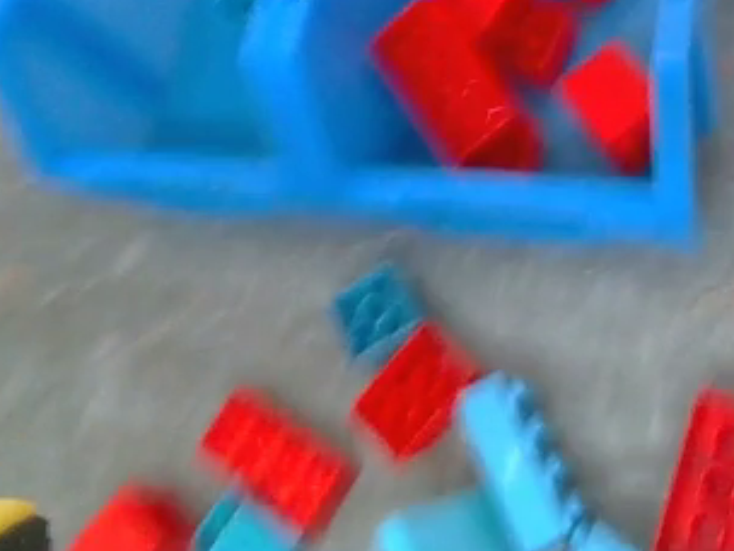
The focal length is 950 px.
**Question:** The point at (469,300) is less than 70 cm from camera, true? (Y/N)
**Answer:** Y

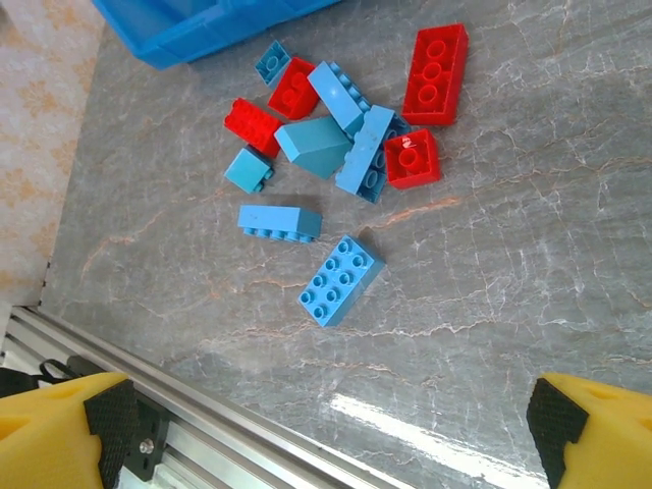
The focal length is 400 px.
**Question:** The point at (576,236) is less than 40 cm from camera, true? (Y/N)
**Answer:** Y

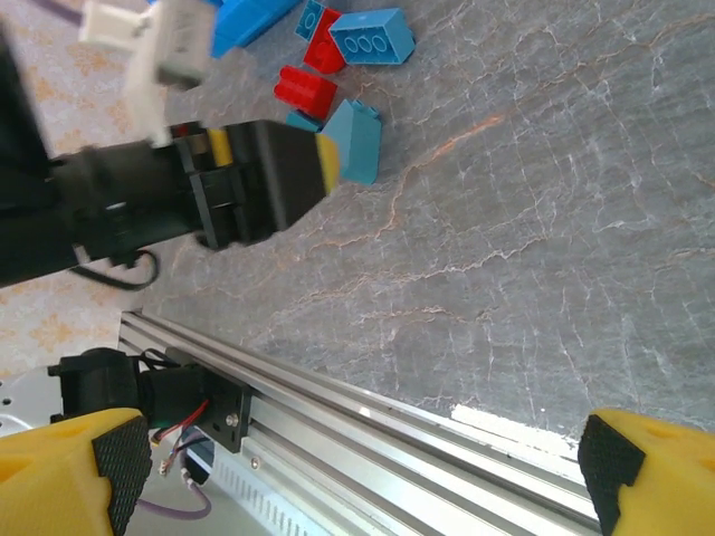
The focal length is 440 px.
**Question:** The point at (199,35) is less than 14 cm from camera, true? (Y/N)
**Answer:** N

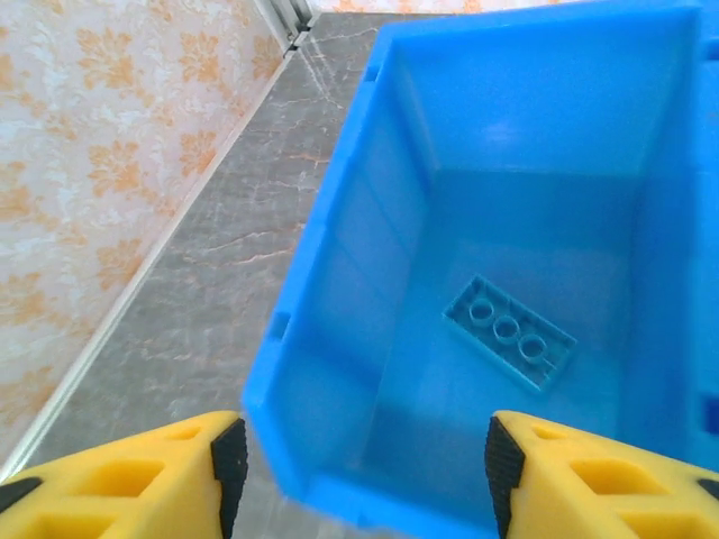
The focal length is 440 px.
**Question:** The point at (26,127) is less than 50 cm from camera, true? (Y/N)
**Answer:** Y

